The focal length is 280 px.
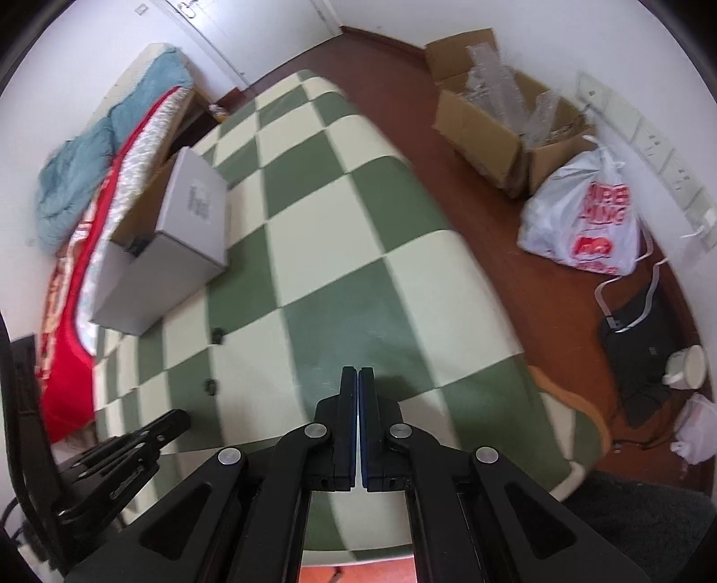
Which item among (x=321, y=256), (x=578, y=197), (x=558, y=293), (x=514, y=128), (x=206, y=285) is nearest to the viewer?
(x=321, y=256)

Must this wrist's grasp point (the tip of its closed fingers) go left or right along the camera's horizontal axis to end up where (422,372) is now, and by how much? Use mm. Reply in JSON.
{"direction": "right", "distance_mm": 32}

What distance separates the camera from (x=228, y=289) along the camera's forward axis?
205 millimetres

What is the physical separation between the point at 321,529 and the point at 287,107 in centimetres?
41.4

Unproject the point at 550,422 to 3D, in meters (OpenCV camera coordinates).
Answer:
(0.098, 0.060, 0.105)

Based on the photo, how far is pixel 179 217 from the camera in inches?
6.70

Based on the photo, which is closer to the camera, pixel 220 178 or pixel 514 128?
pixel 220 178

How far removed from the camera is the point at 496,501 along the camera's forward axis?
0.044m

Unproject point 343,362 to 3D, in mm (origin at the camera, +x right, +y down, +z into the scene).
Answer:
(-7, 32, 151)

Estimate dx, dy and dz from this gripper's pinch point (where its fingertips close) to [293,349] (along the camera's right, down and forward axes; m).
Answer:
(-0.040, -0.009, 0.036)

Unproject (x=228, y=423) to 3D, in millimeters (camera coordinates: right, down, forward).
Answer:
(-91, 84, 169)

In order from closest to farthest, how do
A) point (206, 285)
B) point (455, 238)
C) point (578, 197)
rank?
1. point (455, 238)
2. point (206, 285)
3. point (578, 197)

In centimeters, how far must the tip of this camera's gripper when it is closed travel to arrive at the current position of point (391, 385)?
1.9

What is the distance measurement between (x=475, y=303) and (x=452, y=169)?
0.687 metres

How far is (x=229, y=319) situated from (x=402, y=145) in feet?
2.648

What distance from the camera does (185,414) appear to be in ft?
0.600

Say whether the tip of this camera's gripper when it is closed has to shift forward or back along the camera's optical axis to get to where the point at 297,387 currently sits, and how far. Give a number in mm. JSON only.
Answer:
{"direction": "forward", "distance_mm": 28}

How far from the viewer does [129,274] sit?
0.554ft

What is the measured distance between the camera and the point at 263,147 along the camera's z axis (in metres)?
0.256

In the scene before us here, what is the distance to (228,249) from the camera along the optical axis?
0.221 m

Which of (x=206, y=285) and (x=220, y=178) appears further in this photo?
(x=220, y=178)

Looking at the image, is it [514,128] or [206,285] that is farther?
[514,128]

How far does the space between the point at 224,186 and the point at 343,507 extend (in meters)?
0.297

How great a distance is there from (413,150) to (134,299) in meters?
0.813

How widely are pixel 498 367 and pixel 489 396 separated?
0.048ft

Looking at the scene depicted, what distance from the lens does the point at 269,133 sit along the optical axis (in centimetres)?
26.5

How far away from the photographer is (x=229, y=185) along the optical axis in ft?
0.844
